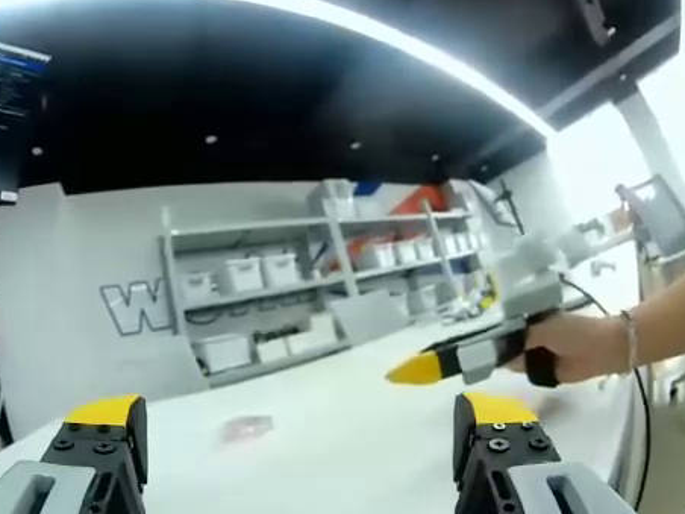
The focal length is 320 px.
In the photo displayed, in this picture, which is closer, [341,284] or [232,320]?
[232,320]

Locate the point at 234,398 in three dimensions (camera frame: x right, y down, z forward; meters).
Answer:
(-0.304, 0.411, 0.832)

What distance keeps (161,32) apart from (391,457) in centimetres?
238.8

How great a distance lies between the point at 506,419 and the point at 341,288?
127.79 inches

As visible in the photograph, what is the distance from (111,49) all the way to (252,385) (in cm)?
221.3

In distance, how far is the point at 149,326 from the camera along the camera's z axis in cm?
233.8

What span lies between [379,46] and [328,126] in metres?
1.015

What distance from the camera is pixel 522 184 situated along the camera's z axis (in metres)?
4.759

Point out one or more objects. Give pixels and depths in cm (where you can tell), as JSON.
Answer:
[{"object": "white table", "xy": [308, 502], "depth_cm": 20.4}, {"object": "small clear resealable bag", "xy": [246, 429]}]

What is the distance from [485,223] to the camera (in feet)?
16.277

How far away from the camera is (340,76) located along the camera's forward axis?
2.501 metres

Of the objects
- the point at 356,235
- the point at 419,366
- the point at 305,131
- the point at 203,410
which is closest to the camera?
the point at 419,366

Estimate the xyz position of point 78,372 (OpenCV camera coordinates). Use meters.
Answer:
(-2.032, 0.916, 1.762)

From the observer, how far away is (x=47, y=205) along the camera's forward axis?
75.90 inches

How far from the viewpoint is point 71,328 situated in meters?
1.850

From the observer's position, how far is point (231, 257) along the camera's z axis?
2.889 meters

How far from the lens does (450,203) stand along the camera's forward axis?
16.140ft

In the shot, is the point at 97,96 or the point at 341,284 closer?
the point at 97,96
